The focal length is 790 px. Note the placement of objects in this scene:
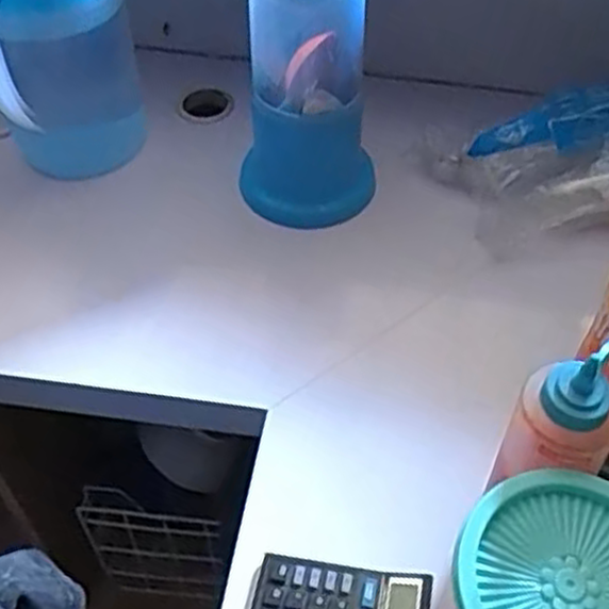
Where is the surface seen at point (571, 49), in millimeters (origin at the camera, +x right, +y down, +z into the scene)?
(339, -324, 964)

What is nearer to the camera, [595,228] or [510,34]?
[595,228]

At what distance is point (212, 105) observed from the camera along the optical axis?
980 mm

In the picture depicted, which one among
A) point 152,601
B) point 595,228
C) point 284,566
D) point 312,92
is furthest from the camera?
point 152,601

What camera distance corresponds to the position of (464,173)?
2.828 ft

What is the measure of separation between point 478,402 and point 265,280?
0.314m

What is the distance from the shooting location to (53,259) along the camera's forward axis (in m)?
1.059

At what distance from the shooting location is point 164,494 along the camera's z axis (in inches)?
43.46

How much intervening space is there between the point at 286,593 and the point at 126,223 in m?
0.595

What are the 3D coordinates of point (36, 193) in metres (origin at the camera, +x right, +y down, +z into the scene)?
(-0.345, -0.146, 1.054)

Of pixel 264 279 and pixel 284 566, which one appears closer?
pixel 284 566

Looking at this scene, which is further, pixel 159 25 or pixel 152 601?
pixel 152 601

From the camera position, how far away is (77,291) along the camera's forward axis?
3.459 ft

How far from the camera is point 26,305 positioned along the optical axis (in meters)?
1.048

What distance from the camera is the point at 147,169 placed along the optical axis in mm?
1034

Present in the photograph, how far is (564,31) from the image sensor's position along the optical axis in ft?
3.059

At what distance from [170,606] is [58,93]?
33.01 inches

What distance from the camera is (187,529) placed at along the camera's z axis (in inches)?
44.05

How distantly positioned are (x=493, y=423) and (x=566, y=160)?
0.970ft

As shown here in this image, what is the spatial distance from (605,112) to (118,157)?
55.5cm

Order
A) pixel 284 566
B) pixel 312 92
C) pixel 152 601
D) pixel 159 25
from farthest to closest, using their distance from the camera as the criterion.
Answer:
pixel 152 601, pixel 159 25, pixel 312 92, pixel 284 566

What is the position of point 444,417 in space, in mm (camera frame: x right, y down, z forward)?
(155, 124, 873)

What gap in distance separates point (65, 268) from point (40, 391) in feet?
1.105
